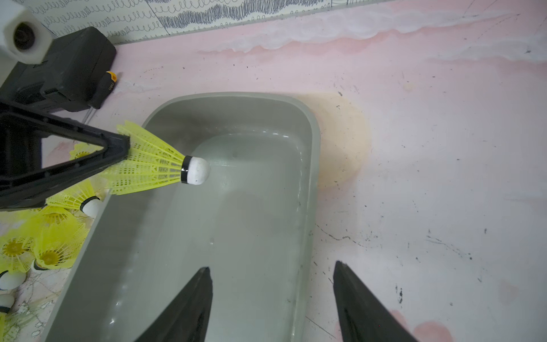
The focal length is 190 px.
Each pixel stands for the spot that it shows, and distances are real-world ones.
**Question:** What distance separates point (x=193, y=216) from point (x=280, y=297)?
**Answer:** 5.9 inches

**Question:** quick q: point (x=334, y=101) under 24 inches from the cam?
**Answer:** yes

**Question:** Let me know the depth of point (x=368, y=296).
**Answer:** 2.8 inches

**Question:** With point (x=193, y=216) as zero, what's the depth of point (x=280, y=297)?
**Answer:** -2.4 inches

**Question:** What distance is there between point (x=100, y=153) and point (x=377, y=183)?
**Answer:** 10.8 inches

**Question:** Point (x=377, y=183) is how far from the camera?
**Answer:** 9.1 inches

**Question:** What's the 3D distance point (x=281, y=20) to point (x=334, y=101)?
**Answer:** 8.8 inches

